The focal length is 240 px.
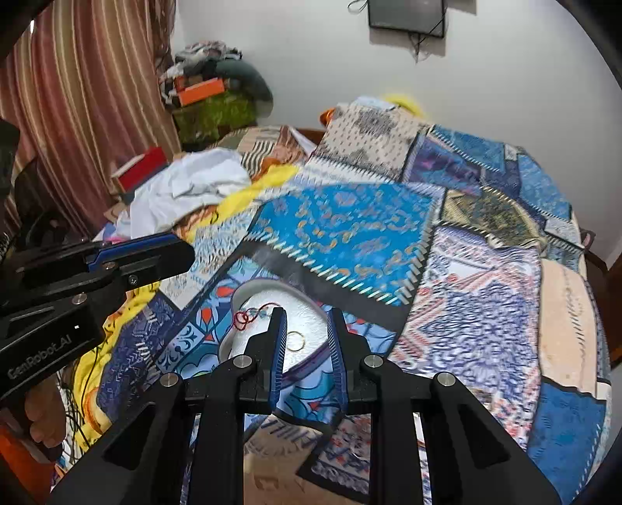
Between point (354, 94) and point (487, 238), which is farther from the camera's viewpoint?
point (354, 94)

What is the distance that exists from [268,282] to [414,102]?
4.556ft

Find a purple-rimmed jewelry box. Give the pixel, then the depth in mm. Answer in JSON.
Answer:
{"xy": [266, 285], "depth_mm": 227}

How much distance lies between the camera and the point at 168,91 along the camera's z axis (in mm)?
1158

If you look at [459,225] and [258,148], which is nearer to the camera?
[459,225]

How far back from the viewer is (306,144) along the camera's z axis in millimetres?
905

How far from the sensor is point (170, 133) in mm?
1372

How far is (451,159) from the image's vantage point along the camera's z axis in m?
0.49

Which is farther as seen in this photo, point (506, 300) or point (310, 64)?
point (310, 64)

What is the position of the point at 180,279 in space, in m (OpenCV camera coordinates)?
(-0.180, 0.033, 0.321)

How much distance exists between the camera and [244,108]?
1404 millimetres

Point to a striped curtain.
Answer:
[77,96]

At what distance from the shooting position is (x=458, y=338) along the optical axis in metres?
0.16

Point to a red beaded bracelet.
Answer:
[249,315]

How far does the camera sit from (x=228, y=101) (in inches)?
49.43

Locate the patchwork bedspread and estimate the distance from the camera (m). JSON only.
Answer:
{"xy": [466, 272], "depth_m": 0.235}

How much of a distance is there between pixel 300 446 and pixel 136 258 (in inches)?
5.83

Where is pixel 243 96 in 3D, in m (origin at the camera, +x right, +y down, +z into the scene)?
(-0.408, -1.096, 1.334)

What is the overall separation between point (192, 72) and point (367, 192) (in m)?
1.47

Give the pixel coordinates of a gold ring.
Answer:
[297,342]

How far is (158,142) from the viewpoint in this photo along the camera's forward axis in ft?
4.44

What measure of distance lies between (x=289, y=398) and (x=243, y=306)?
9.3 centimetres
